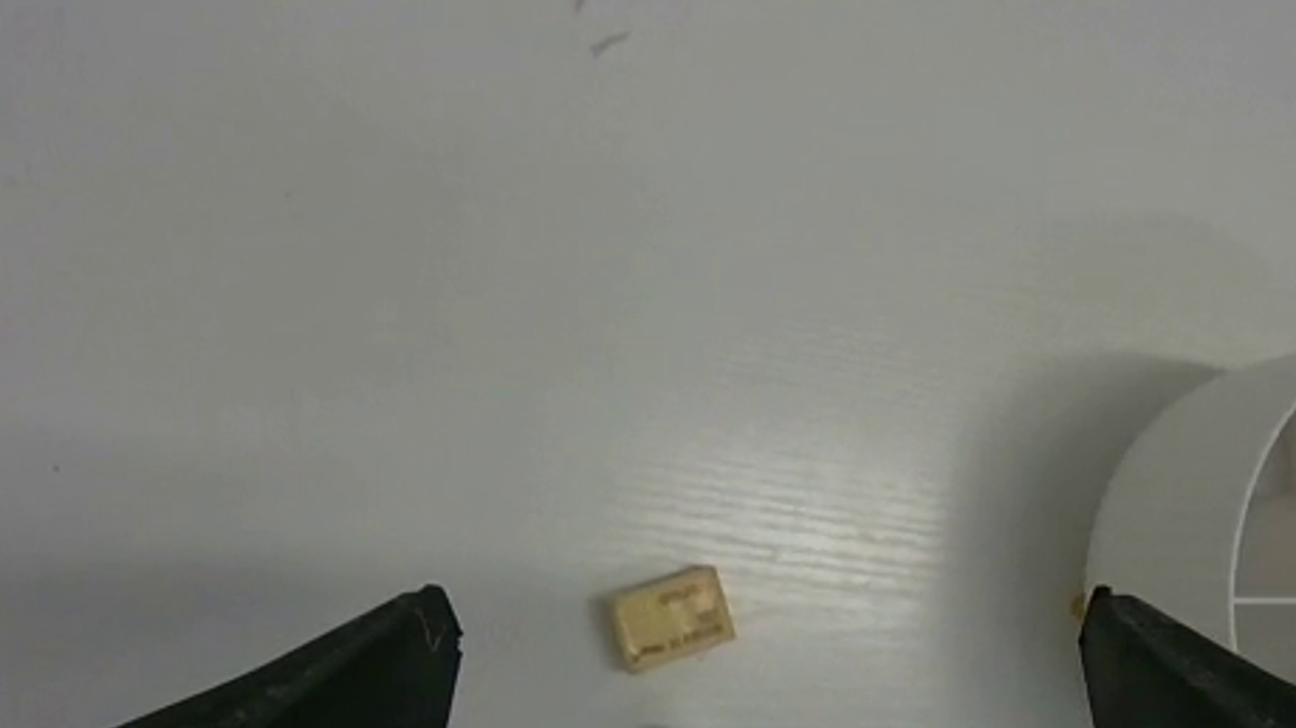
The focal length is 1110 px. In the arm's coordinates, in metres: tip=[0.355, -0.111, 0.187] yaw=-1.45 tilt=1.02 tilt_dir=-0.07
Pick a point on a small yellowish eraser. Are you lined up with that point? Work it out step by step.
Small yellowish eraser: at (670, 619)
Going straight down, the gripper lands at: (613, 615)
Error right in the image ≈ 0.016 m
Error up in the image ≈ -0.001 m
Image right, in the arm's axes = (cos(yaw), sin(yaw)) = (cos(-1.45), sin(-1.45)) = (0.121, -0.993)
Image up, in the arm's axes = (-sin(yaw), cos(yaw)) = (0.993, 0.121)
Move = error right * image right + error up * image up = 0.016 * (0.121, -0.993) + (-0.001) * (0.993, 0.121) = (0.001, -0.016) m
New position = tip + move = (0.355, -0.111) + (0.001, -0.016) = (0.356, -0.127) m
Distance to move = sqrt(0.001^2 + (-0.016)^2) = 0.016 m
Lined up (within 0.02 m)? 0.016 < 0.02, so yes
